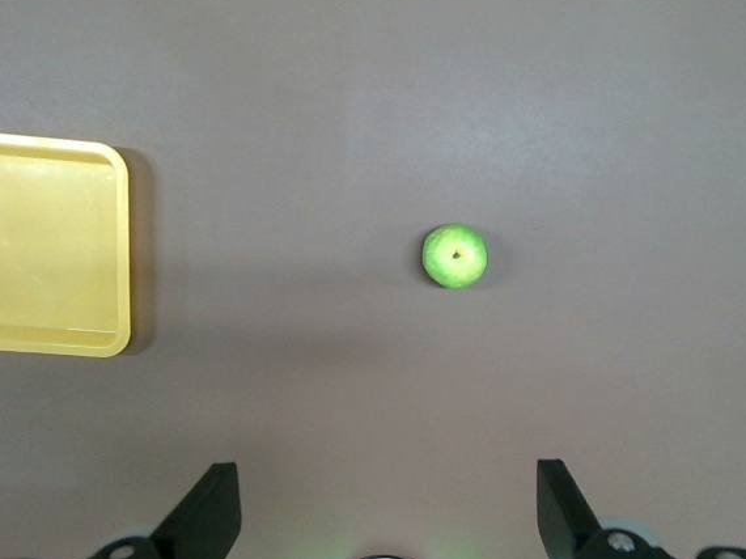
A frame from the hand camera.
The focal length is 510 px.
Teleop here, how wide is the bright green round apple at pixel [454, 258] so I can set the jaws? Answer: 7.5 centimeters
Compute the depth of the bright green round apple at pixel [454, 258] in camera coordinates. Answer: 58.7 centimeters
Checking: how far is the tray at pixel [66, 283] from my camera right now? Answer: 64.7 centimeters
